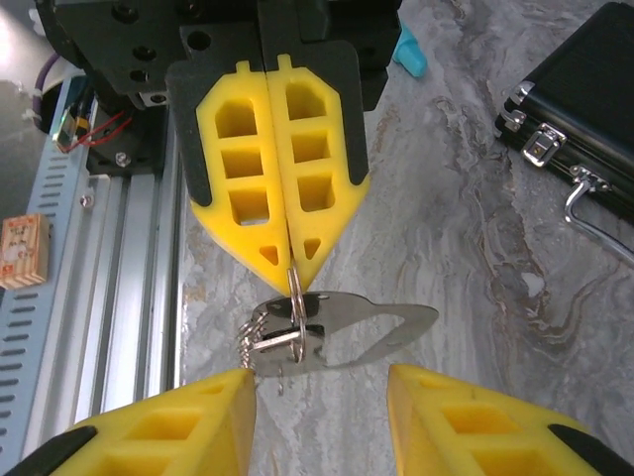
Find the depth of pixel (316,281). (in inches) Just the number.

12.6

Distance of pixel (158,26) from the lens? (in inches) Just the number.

4.2

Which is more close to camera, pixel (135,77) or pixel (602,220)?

pixel (135,77)

